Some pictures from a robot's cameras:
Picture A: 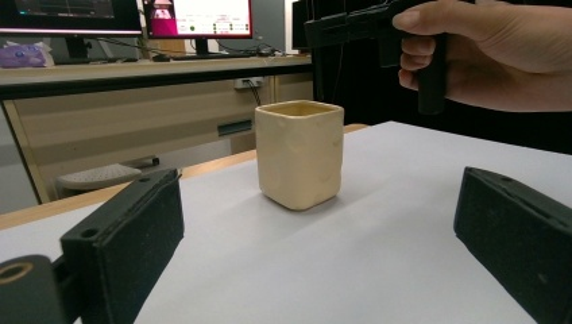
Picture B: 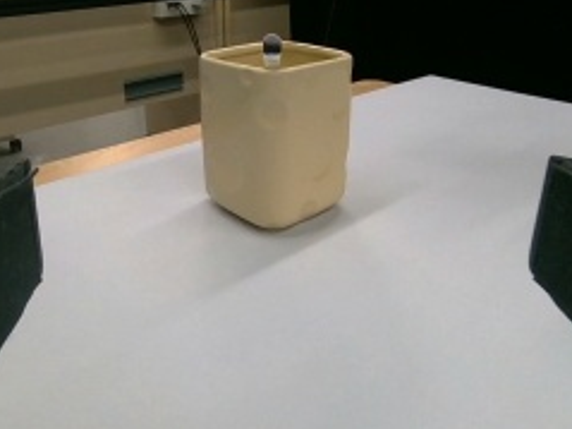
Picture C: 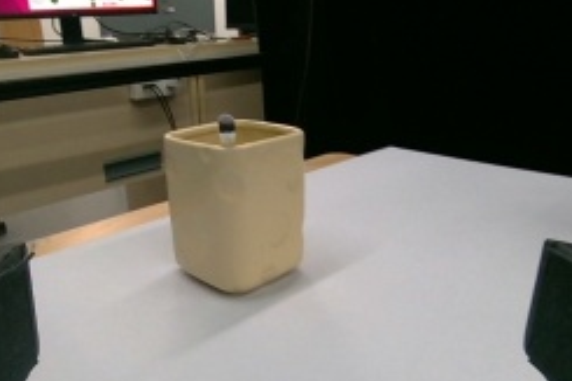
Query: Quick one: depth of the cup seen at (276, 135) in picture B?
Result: Close to 12.2 inches.
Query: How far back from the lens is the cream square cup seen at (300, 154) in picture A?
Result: It's 11.7 inches away.
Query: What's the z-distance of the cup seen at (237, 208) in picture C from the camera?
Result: The camera is 13.1 inches from the cup seen at (237, 208) in picture C.
